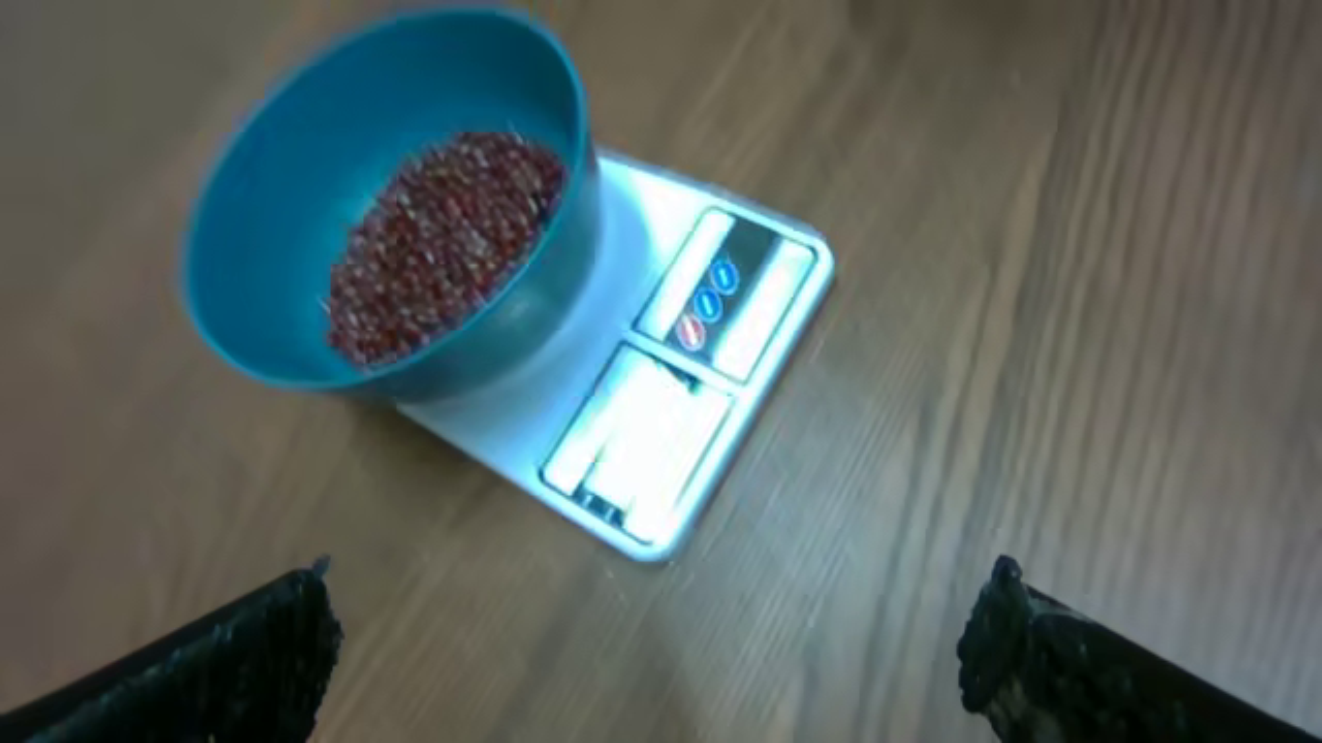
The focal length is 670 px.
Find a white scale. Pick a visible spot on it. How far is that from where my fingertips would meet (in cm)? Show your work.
Where the fingertips would meet: at (657, 611), depth ~ 9.5 cm
White scale: at (608, 426), depth ~ 27.1 cm
Ahead = object depth - fingertip depth = 27.1 - 9.5 = 17.6 cm
Right of the fingertips ~ -2.2 cm
Down from the fingertips ~ -1.3 cm
Total distance = sqrt(ahead**2 + right**2 + down**2) = sqrt(17.6**2 + (-2.2)**2 + (-1.3)**2) = 17.8 cm
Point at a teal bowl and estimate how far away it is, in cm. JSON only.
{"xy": [443, 73], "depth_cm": 29.1}
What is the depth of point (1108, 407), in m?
0.24
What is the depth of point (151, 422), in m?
0.36
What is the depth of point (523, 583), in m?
0.27
